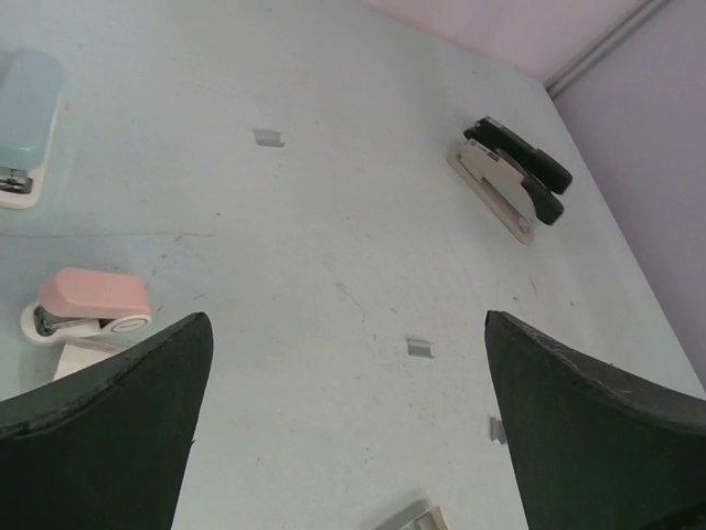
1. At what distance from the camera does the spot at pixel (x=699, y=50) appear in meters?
approximately 0.744 meters
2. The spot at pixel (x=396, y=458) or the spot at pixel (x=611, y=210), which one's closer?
the spot at pixel (x=396, y=458)
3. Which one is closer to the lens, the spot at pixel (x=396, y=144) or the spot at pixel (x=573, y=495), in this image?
the spot at pixel (x=573, y=495)
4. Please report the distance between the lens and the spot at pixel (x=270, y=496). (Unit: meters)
approximately 0.299 meters
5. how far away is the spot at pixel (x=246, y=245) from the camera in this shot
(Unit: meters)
approximately 0.375 meters
